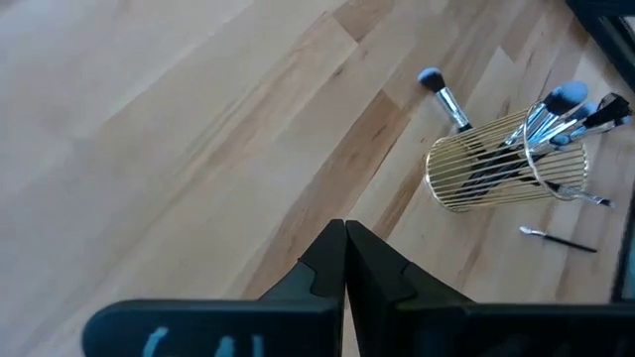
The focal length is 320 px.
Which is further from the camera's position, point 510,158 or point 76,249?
point 510,158

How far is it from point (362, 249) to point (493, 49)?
1.388ft

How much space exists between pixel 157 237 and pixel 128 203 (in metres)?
0.03

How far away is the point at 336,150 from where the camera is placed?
0.28 metres

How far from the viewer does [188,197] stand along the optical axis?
0.22 m

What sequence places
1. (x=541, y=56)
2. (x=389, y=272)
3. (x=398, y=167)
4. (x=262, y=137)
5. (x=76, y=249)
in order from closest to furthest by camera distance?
(x=389, y=272) → (x=76, y=249) → (x=262, y=137) → (x=398, y=167) → (x=541, y=56)

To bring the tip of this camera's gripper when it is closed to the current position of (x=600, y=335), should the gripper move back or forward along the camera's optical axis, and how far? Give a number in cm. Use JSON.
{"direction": "back", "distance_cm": 7.3}

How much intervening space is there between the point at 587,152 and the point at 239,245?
49.7 cm

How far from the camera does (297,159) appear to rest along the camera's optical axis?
0.865 ft

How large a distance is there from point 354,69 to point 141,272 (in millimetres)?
242

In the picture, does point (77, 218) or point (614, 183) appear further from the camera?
point (614, 183)

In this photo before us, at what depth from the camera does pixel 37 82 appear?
0.20 metres

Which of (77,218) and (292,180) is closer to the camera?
(77,218)

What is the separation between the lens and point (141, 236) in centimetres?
20.8

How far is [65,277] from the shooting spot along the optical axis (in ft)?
0.62

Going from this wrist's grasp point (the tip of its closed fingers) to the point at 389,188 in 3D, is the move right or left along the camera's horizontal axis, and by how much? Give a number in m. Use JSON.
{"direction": "right", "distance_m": 0.054}

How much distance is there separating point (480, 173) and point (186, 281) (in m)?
0.26

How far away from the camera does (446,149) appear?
31.9 centimetres

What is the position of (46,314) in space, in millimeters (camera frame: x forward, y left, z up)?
(182, 156, -76)

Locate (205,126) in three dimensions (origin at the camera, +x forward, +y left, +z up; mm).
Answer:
(238, 84, 41)

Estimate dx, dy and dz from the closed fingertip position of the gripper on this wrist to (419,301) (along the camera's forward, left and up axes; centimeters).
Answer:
(-5.2, -0.8, -0.3)

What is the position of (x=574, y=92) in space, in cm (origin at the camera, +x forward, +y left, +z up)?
(22.9, -18.4, 6.4)

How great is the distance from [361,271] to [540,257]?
1.254ft

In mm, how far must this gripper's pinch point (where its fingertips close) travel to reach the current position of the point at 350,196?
169

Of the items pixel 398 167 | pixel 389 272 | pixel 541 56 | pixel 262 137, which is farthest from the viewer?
pixel 541 56

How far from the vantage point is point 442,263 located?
1.006ft

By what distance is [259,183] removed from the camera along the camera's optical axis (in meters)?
0.25
